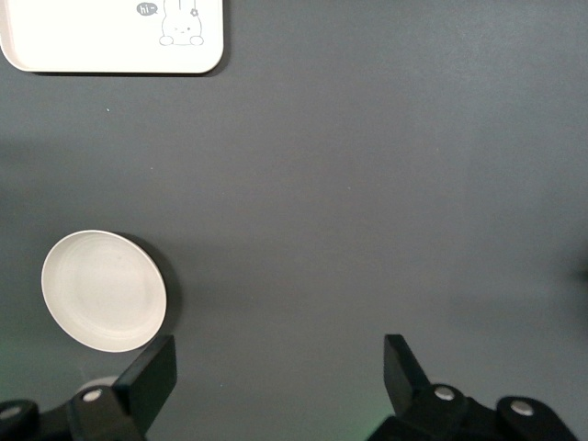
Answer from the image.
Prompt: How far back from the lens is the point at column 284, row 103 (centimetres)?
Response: about 47.0 cm

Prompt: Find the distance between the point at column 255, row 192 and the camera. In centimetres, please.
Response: about 50.2 cm

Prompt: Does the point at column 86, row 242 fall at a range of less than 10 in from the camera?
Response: no

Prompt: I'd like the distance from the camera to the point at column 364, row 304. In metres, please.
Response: about 0.528 m

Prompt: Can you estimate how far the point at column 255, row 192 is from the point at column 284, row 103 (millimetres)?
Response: about 127 mm

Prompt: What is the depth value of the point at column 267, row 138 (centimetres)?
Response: about 48.2 cm

